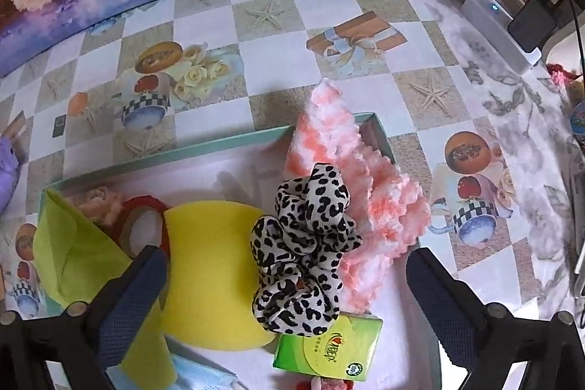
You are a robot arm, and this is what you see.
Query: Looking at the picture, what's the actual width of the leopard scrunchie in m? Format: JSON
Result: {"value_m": 0.050}
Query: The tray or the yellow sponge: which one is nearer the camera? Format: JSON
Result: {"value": "yellow sponge"}
